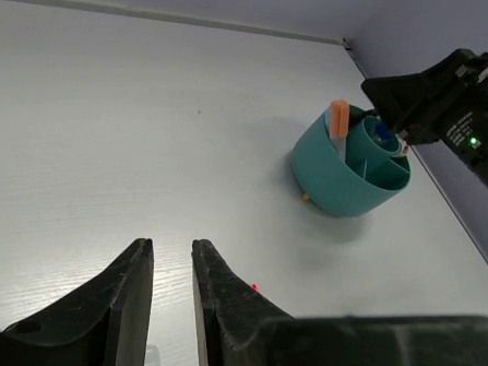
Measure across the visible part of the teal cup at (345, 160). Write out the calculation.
Real size ≈ 13.5 cm
Endpoints: (311, 126), (385, 200)
Size in the image = √((385 - 311)² + (200 - 126)²) = 105 px
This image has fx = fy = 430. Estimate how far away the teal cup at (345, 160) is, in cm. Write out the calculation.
Distance from the camera = focal length · real size / size in the image = 430 · 13.5 / 105 = 55.3 cm
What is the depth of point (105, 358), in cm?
7.0
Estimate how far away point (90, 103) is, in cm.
53.0
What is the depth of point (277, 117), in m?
0.68
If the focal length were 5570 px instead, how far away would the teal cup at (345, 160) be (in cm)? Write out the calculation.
Distance from the camera = focal length · real size / size in the image = 5570 · 13.5 / 105 = 716.1 cm
